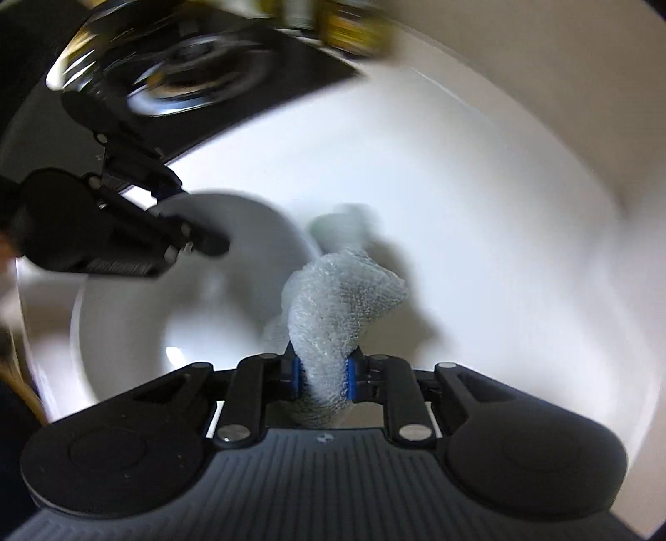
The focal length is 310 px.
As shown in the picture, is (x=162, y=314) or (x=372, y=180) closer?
(x=162, y=314)

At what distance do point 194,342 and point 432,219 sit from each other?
246 millimetres

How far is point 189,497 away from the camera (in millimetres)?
37

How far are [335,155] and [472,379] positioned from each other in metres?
0.296

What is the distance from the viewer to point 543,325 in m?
0.259

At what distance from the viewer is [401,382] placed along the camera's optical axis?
0.266 ft

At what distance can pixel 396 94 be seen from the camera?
37.8 centimetres

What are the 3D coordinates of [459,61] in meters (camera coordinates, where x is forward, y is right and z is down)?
(0.357, 0.195, -0.319)

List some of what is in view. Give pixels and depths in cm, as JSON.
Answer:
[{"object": "grey cloth", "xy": [337, 303], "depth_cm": 11.5}]

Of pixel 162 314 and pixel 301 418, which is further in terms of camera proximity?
pixel 162 314

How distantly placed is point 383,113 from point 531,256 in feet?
0.824

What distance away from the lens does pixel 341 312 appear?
0.377ft

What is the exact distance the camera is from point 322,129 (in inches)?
13.41

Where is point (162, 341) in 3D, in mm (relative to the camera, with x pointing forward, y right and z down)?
(204, -124, 50)

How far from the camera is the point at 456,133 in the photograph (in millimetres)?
353

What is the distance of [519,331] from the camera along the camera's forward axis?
25.7 centimetres

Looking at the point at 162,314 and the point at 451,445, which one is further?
the point at 162,314

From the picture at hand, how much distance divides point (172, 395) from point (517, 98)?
1.641ft
